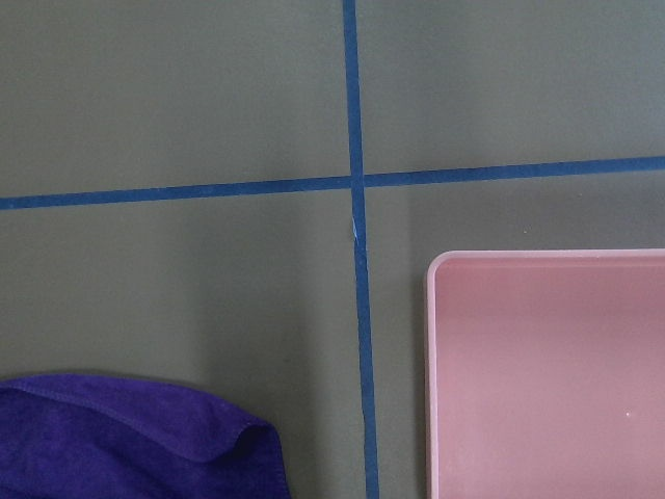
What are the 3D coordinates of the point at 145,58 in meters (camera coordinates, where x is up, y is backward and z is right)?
(0.155, -0.393, -0.154)

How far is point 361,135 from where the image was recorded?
0.380 m

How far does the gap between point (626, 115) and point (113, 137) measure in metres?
0.405

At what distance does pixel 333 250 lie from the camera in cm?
38.1

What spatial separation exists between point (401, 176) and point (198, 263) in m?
0.177

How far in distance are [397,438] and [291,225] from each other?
187 mm

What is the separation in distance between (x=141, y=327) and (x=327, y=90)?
0.244 metres

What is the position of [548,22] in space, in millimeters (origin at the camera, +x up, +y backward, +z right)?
(175, -371, 166)

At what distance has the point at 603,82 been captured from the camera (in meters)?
0.368

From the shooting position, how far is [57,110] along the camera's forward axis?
0.397 metres

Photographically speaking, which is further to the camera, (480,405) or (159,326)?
(159,326)

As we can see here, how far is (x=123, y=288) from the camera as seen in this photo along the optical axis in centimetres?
39.3

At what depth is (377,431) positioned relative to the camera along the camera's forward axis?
37.7 centimetres

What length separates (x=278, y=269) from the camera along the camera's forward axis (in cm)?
38.4

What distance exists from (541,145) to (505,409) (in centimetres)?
20.4

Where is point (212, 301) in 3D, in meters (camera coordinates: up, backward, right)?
(-0.044, -0.387, -0.098)

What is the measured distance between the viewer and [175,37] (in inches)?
15.40

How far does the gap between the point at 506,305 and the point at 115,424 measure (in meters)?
0.326

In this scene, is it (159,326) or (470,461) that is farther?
(159,326)

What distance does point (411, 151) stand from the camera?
1.238 ft
